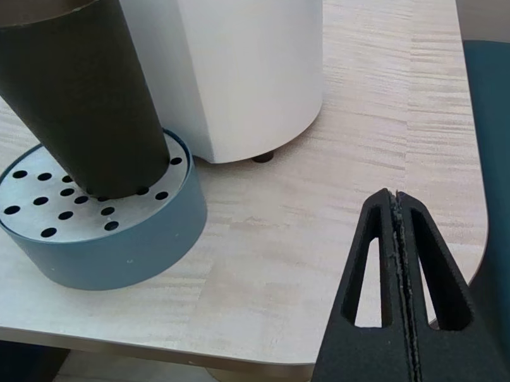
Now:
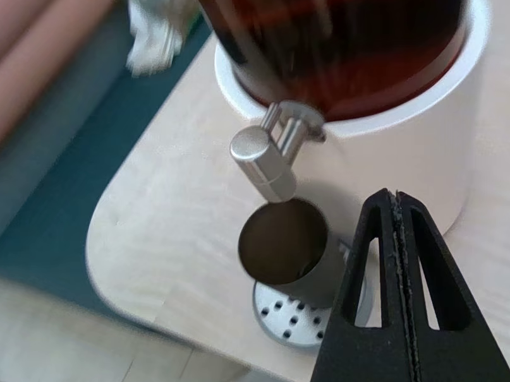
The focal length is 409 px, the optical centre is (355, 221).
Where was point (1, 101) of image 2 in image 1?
out of view
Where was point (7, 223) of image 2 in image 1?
out of view
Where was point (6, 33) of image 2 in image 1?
out of view
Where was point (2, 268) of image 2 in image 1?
out of view
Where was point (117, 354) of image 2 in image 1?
out of view
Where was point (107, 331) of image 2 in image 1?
out of view
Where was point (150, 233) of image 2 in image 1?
out of view
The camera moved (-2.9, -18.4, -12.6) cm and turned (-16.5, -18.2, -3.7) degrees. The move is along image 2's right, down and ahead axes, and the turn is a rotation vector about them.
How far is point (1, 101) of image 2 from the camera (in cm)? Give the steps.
In image 1: out of view, so can't triangulate
Estimated depth ~ 97.3 cm
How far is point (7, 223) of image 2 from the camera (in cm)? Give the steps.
In image 1: out of view, so can't triangulate
Estimated depth ~ 108.3 cm
